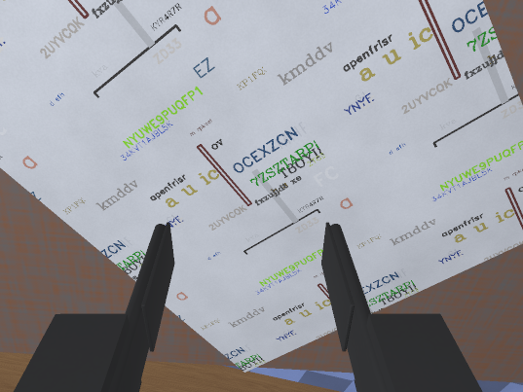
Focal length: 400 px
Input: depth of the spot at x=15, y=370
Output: 140 centimeters.
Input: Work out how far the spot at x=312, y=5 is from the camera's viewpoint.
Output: 15 centimeters.
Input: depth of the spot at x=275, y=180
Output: 19 centimeters.
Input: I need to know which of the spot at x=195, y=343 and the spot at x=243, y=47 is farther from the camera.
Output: The spot at x=195, y=343.
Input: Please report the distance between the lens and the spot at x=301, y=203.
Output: 20 centimeters.
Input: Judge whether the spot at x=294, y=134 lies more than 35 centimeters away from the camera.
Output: No.
